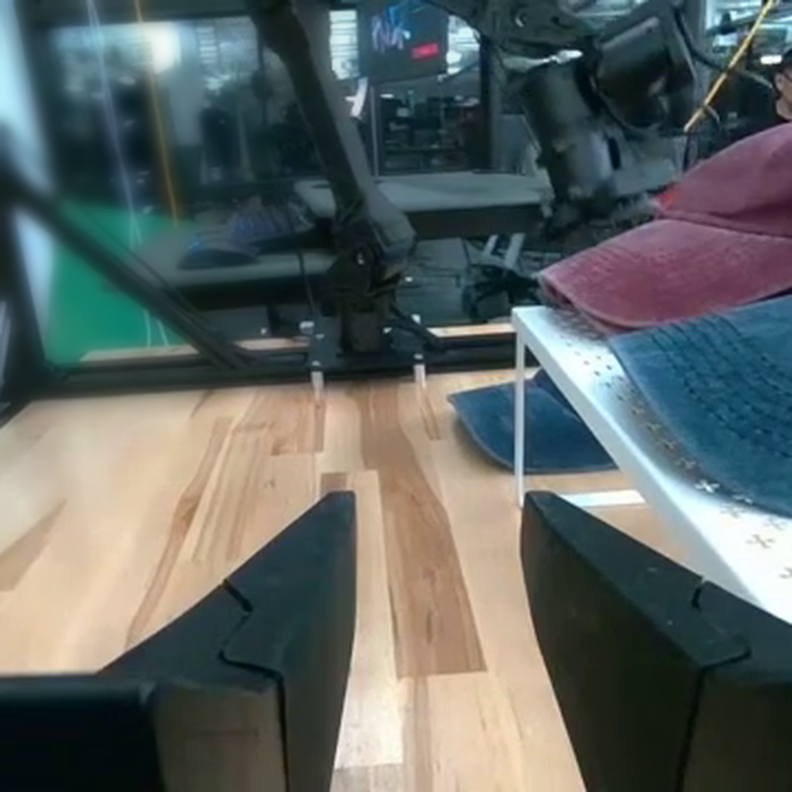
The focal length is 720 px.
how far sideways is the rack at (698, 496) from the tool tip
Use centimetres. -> Right: 8.4 centimeters.
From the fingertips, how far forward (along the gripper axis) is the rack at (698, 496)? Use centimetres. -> 9.5 centimeters.
